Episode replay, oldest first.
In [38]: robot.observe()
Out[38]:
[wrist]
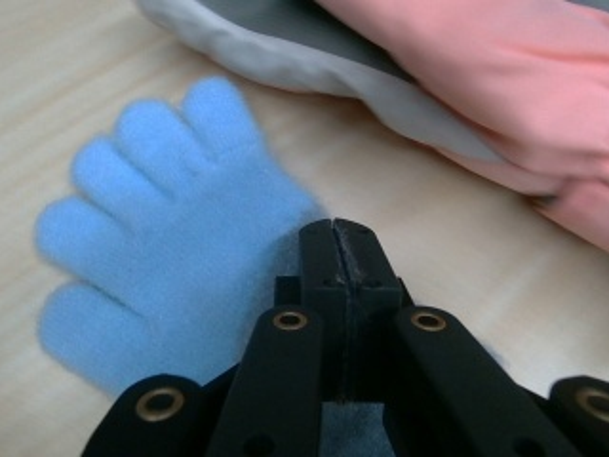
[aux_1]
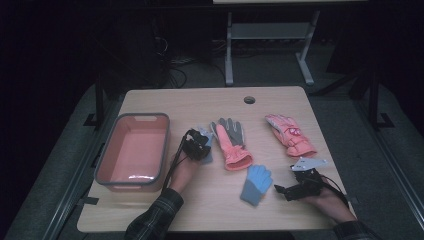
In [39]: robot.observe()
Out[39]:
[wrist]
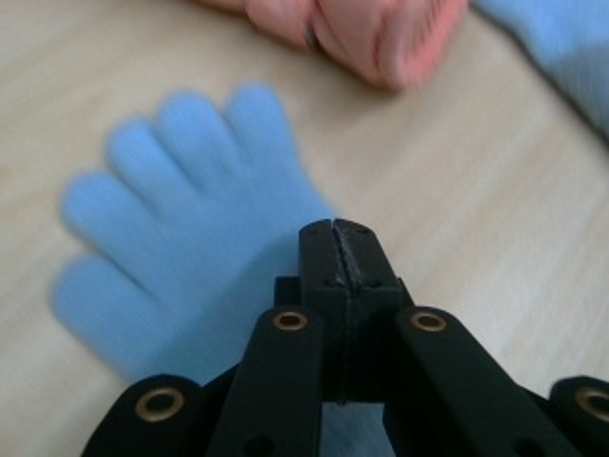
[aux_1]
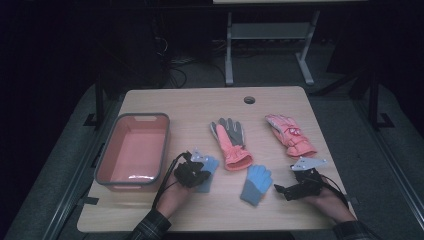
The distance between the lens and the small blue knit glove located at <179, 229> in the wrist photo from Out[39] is 128 mm.
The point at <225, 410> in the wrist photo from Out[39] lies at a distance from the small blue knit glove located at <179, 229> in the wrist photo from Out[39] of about 85 mm.
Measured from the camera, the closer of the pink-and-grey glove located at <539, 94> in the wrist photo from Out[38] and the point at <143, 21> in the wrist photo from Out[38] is the pink-and-grey glove located at <539, 94> in the wrist photo from Out[38].
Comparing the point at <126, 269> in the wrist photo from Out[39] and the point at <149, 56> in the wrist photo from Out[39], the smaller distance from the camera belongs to the point at <126, 269> in the wrist photo from Out[39].
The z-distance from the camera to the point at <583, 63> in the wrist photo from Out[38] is 89 mm.
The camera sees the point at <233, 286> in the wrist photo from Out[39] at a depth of 123 mm.
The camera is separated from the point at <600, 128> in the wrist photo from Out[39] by 151 mm.
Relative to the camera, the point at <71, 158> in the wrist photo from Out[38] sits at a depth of 134 mm.
